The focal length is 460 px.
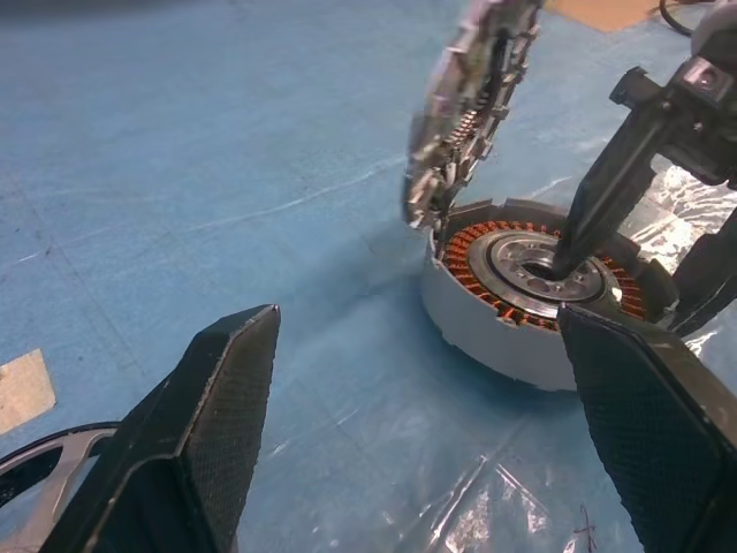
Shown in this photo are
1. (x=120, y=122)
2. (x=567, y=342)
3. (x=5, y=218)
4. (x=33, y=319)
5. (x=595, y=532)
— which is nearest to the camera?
(x=567, y=342)

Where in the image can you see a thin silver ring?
(35, 483)

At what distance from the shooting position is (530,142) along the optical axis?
0.993 ft

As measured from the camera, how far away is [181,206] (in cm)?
22.3

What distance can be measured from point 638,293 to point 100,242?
0.23 m

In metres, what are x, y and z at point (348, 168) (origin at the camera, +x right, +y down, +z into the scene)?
(-0.013, -0.063, 0.259)

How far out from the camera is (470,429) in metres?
0.17

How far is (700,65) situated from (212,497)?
195 mm

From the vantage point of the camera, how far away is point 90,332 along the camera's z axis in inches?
6.78

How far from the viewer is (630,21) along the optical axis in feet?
1.66

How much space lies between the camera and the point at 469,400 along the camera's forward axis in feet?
0.56

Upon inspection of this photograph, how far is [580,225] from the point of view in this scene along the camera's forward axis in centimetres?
17.2

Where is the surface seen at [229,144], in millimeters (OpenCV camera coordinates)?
(-82, -78, 261)

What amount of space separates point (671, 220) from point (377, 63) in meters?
0.23

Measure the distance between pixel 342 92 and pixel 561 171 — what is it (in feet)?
0.51

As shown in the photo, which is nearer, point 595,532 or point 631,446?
point 631,446

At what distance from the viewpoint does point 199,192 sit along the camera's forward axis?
23.1 cm

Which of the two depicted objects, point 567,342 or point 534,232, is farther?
point 534,232
